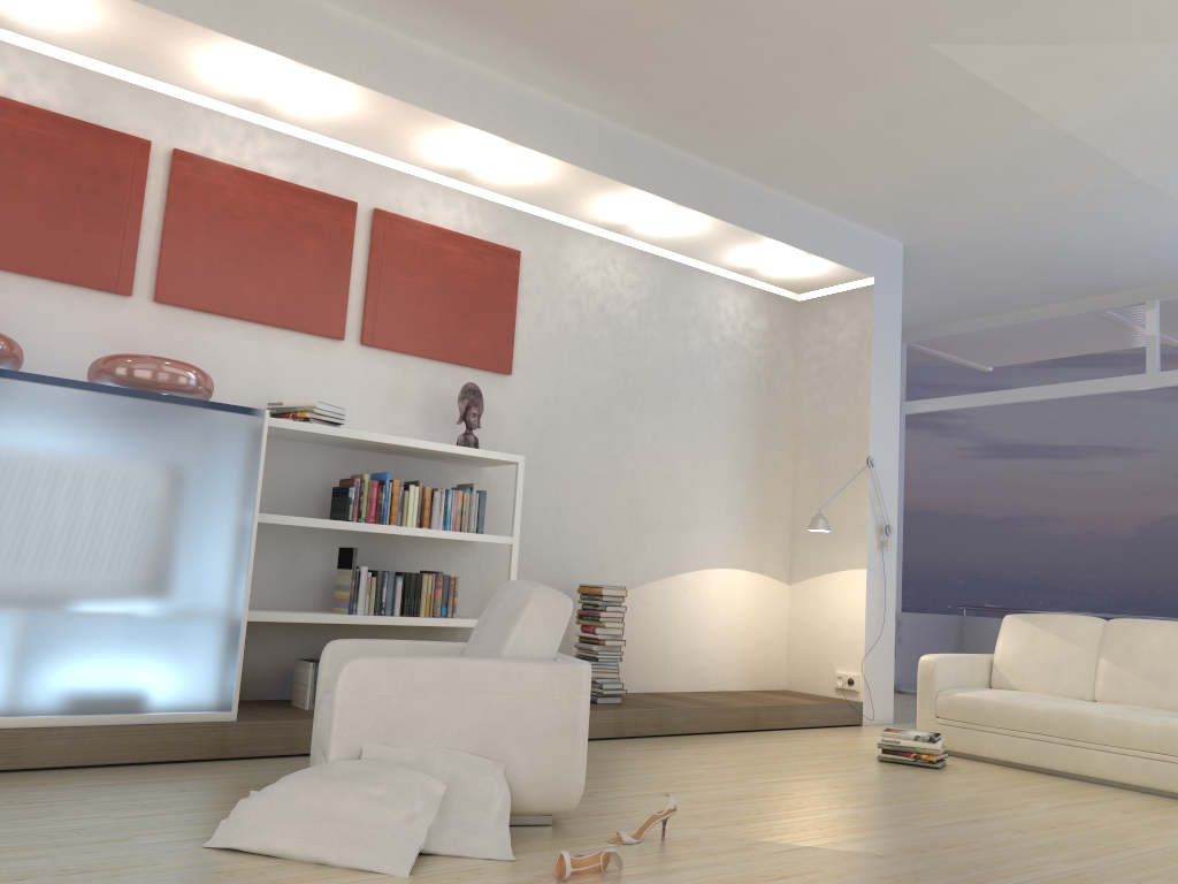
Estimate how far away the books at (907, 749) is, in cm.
561.6
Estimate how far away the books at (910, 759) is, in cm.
561.2
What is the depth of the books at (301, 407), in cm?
528.2
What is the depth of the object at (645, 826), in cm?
352.3
